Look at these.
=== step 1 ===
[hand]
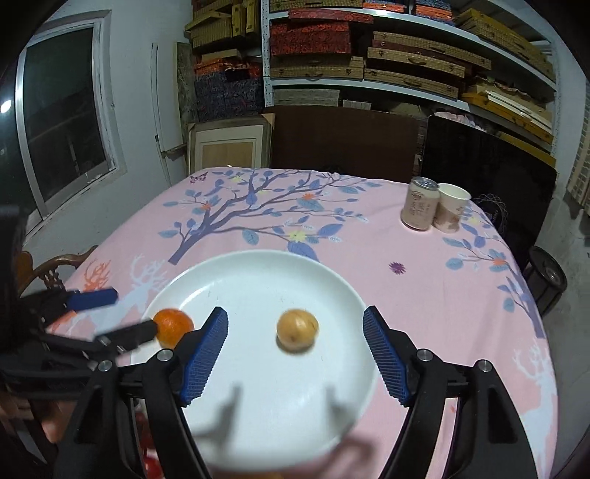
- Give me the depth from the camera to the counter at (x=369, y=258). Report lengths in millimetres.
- Roughly 338 mm
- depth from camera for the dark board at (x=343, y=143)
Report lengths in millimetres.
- Roughly 1144 mm
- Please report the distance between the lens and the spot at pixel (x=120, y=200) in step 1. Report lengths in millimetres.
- Roughly 1040 mm
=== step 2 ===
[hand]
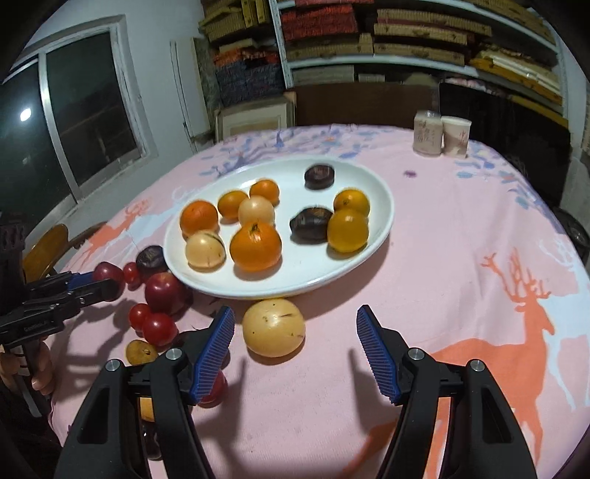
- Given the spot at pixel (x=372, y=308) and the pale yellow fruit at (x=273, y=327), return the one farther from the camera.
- The spot at pixel (x=372, y=308)
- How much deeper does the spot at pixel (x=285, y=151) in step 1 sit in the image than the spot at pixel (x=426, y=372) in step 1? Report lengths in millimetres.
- Roughly 1192 mm
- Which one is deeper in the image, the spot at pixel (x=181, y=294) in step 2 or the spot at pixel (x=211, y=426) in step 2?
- The spot at pixel (x=181, y=294) in step 2
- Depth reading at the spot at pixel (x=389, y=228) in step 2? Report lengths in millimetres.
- Roughly 179 mm
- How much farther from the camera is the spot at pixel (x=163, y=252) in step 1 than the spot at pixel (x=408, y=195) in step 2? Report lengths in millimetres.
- 75 mm
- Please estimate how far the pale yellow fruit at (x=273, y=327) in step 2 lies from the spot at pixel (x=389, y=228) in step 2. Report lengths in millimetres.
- Roughly 122 mm
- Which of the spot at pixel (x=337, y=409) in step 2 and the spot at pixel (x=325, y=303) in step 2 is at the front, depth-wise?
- The spot at pixel (x=337, y=409) in step 2
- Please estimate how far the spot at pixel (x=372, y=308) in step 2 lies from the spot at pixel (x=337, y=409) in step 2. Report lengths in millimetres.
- Roughly 81 mm
